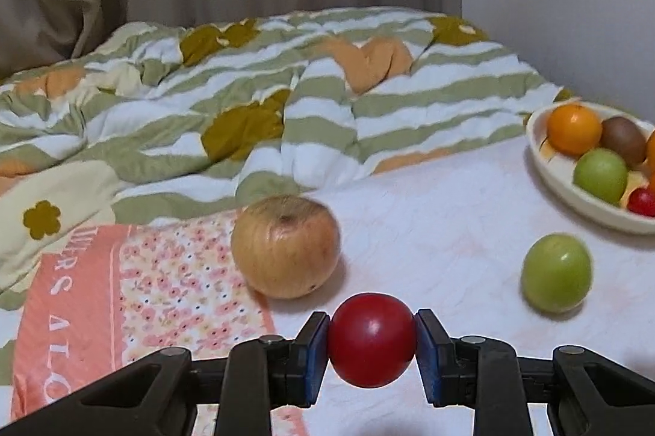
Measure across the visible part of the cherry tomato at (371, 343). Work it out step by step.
Actual size ≈ 3.1 cm
Edges: (371, 293), (371, 387)
Size in pixels = 387 - 293 = 94 px
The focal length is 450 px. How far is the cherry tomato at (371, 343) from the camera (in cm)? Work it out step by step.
Distance from the camera = focal length × actual size / size in pixels = 450 × 3.1 / 94 = 14.8 cm
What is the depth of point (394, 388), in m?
0.26
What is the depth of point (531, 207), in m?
0.38
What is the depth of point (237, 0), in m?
1.24
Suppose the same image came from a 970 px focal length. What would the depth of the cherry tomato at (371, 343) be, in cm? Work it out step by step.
Distance from the camera = focal length × actual size / size in pixels = 970 × 3.1 / 94 = 32.0 cm
